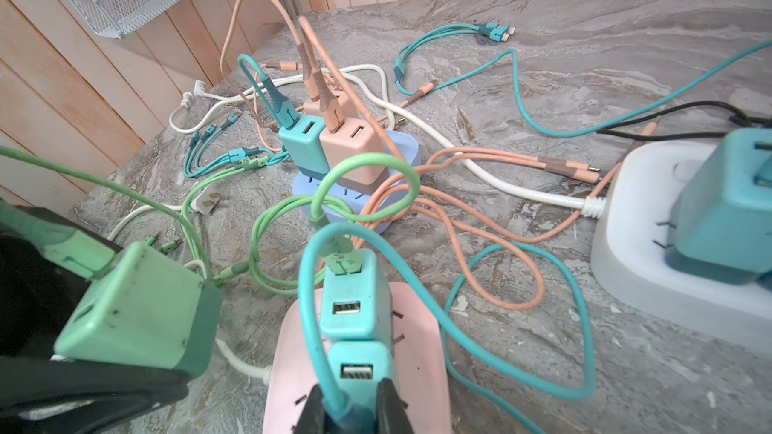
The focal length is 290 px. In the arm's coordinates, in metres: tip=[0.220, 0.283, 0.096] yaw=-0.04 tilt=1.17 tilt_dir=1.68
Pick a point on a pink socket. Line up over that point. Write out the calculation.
Pink socket: pixel (424, 383)
Going straight down, the gripper lands at: (340, 397)
Offset right in the image ≈ 0.024 m
Offset up in the image ≈ 0.013 m
Image right, in the arm's axes = (cos(yaw), sin(yaw)) = (cos(-0.04), sin(-0.04)) = (0.999, -0.040)
Image up, in the arm's axes = (-sin(yaw), cos(yaw)) = (0.040, 0.999)
Move = offset right × image right + offset up × image up = 0.024 × (0.999, -0.040) + 0.013 × (0.040, 0.999) = (0.024, 0.012) m
New position = tip + move = (0.220, 0.283) + (0.024, 0.012) = (0.244, 0.295) m
Length of the move = √(0.024² + 0.012²) = 0.027 m
Lined up already (within 0.02 m)? 0.027 ≥ 0.02, so no
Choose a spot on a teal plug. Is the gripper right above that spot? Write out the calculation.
Teal plug: pixel (354, 366)
Going straight down, the gripper lands at: (340, 397)
Offset right in the image ≈ 0.003 m
Offset up in the image ≈ 0.012 m
Image right, in the arm's axes = (cos(yaw), sin(yaw)) = (cos(-0.04), sin(-0.04)) = (0.999, -0.040)
Image up, in the arm's axes = (-sin(yaw), cos(yaw)) = (0.040, 0.999)
Move = offset right × image right + offset up × image up = 0.003 × (0.999, -0.040) + 0.012 × (0.040, 0.999) = (0.003, 0.012) m
New position = tip + move = (0.220, 0.283) + (0.003, 0.012) = (0.223, 0.295) m
Length of the move = √(0.003² + 0.012²) = 0.012 m
Lined up (within 0.02 m)? 0.012 < 0.02, so yes
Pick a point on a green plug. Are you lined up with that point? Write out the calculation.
Green plug: pixel (132, 304)
Going straight down, the gripper lands at: (340, 397)
Offset right in the image ≈ -0.066 m
Offset up in the image ≈ 0.026 m
Image right, in the arm's axes = (cos(yaw), sin(yaw)) = (cos(-0.04), sin(-0.04)) = (0.999, -0.040)
Image up, in the arm's axes = (-sin(yaw), cos(yaw)) = (0.040, 0.999)
Move = offset right × image right + offset up × image up = -0.066 × (0.999, -0.040) + 0.026 × (0.040, 0.999) = (-0.065, 0.029) m
New position = tip + move = (0.220, 0.283) + (-0.065, 0.029) = (0.155, 0.312) m
Length of the move = √((-0.065)² + 0.029²) = 0.071 m
Lined up (within 0.02 m)? 0.071 ≥ 0.02, so no
